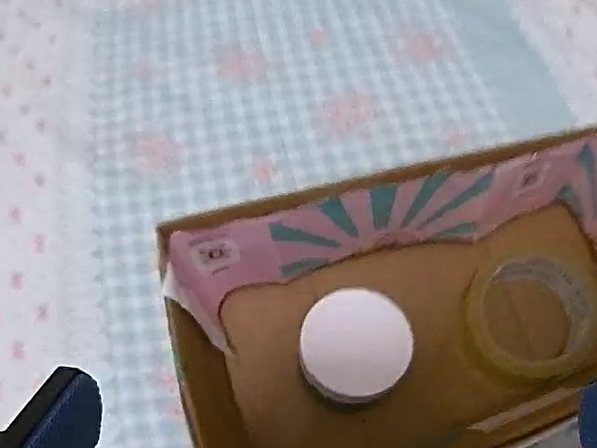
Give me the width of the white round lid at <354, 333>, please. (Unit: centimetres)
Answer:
It measures about 7.0 cm.
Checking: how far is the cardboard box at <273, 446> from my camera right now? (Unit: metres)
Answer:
The depth is 0.357 m.
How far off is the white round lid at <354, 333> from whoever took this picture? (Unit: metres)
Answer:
Around 0.347 m.
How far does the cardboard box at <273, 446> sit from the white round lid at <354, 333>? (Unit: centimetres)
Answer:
It comes to 9.8 cm.
